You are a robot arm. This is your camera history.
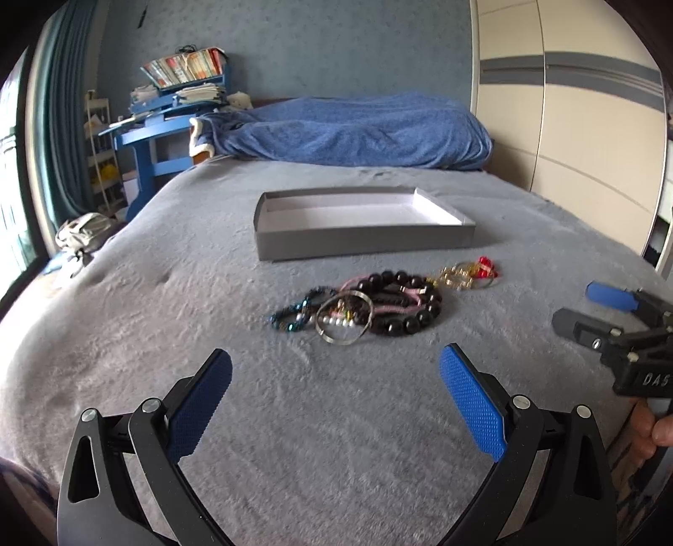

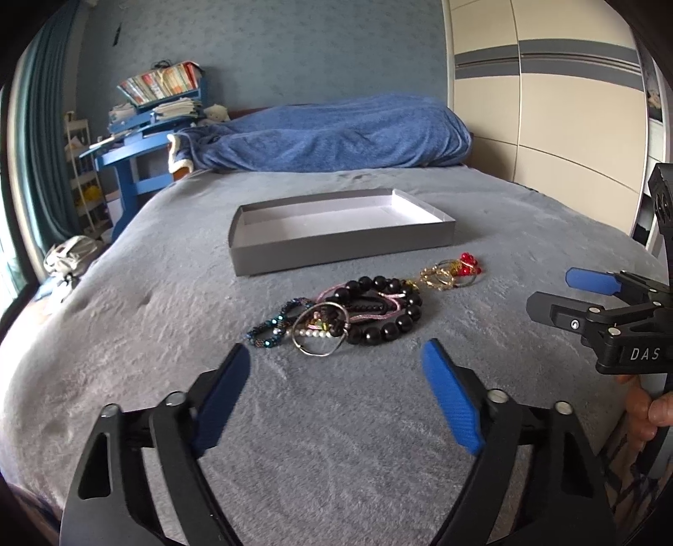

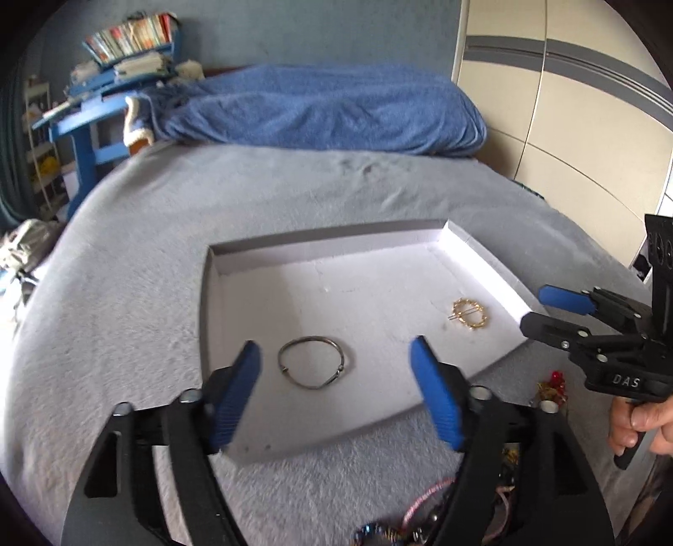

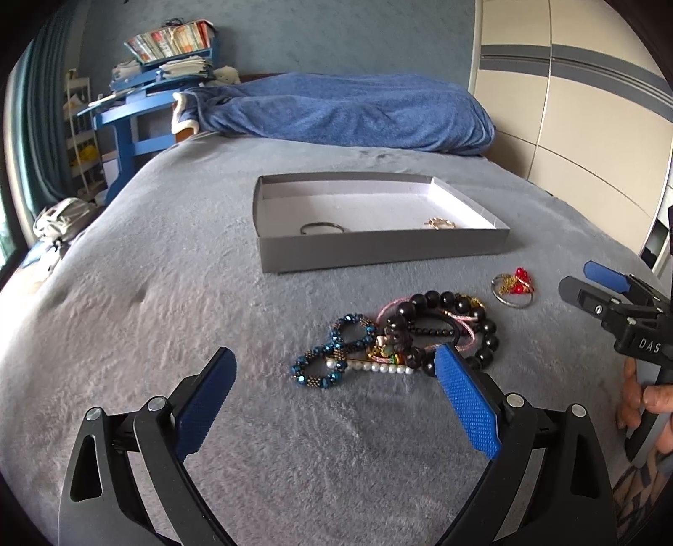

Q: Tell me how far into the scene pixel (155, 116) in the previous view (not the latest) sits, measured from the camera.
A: 22.3 inches
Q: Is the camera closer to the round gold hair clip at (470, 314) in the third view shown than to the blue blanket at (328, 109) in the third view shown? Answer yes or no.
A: yes
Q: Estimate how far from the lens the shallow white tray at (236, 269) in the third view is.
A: 9.7 inches
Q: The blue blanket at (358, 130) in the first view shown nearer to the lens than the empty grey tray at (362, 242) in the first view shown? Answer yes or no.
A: no
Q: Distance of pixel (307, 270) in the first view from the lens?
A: 11.0 inches
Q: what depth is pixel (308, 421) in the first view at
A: 5.3 inches
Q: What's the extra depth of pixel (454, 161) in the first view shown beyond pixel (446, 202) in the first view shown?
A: 16.8 inches
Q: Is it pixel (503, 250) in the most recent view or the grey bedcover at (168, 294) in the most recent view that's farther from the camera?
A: pixel (503, 250) in the most recent view
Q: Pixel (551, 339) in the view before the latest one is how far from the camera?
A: 4.8 inches
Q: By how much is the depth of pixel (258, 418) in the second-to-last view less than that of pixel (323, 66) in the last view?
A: 46.1 inches
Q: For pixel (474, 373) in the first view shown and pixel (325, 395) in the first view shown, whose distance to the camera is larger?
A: pixel (325, 395) in the first view shown
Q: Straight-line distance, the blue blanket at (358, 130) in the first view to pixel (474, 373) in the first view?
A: 44.5 inches
